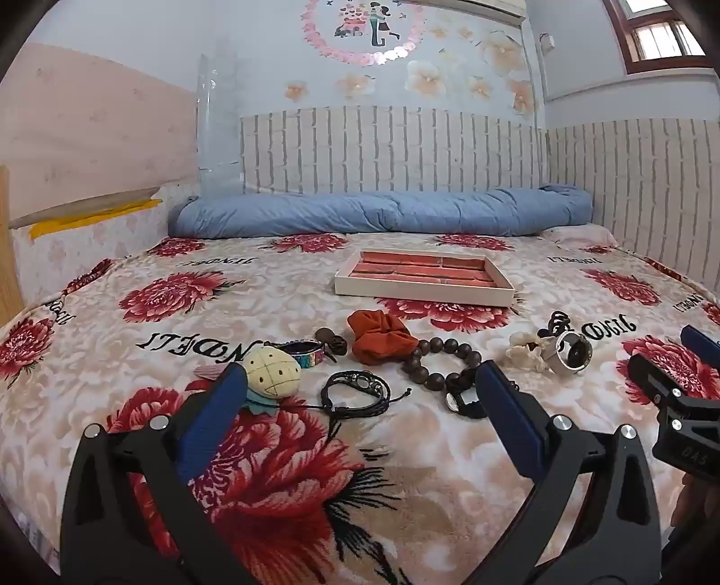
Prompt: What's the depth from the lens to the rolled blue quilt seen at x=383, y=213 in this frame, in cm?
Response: 104.1 cm, roughly.

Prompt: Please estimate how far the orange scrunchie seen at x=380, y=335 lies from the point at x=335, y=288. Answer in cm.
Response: Around 21.5 cm, point to point.

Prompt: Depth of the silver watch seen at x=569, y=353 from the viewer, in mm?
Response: Around 291 mm.

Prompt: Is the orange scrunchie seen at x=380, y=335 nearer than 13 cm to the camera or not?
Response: no

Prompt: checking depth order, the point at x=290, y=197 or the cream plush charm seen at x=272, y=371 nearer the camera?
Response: The cream plush charm seen at x=272, y=371, I think.

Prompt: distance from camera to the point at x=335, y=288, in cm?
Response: I'd estimate 50.8 cm.

